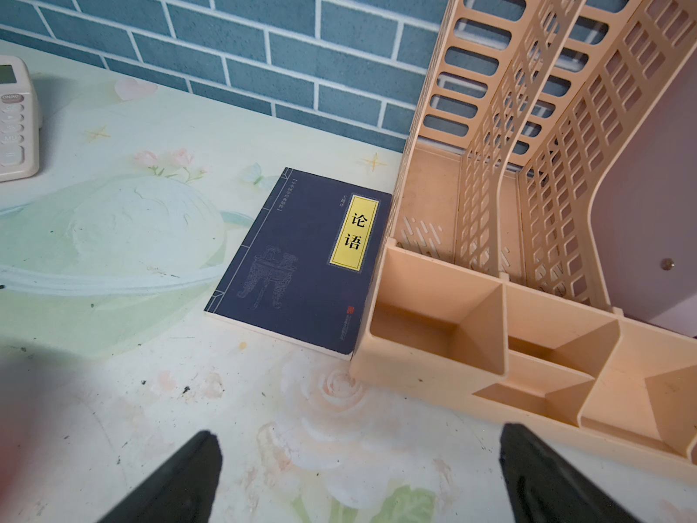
Tell me which way, left or right, the TCP should go for the navy book.
Answer: left
How far forward of the tool tip is the navy book, along the tool axis, in m?
Answer: 0.179
